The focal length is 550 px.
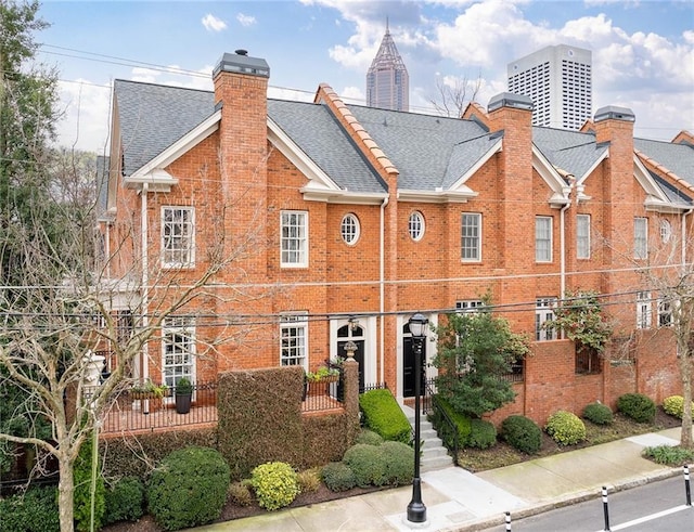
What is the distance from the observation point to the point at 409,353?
18.7m

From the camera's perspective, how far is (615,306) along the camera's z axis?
20875 mm

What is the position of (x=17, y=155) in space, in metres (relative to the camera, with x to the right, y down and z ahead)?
(-10.45, -3.51, 17.45)

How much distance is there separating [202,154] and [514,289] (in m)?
11.4

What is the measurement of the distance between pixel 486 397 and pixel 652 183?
505 inches

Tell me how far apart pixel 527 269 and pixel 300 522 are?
11938 mm

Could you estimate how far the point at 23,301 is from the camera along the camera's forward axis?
12094 millimetres

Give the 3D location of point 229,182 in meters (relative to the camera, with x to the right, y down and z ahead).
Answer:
(-3.18, -2.26, 14.87)

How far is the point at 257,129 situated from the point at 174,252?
14.9ft

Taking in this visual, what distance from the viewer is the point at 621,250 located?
857 inches

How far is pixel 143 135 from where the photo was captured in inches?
611

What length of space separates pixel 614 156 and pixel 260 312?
15.6 m

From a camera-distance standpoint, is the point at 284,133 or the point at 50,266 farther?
the point at 284,133

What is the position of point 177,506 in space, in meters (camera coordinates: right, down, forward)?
(-3.58, 5.07, 11.58)

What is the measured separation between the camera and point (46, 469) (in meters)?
11.7

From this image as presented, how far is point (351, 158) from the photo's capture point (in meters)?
19.0

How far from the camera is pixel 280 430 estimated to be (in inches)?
548

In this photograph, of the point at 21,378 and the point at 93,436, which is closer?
the point at 21,378

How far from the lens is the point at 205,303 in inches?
574

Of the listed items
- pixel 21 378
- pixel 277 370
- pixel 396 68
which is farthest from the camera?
pixel 396 68

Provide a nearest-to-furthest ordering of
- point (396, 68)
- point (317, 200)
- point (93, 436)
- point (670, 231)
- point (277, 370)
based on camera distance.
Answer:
1. point (93, 436)
2. point (277, 370)
3. point (317, 200)
4. point (670, 231)
5. point (396, 68)

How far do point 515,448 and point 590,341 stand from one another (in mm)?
5056

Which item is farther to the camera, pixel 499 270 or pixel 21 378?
pixel 499 270
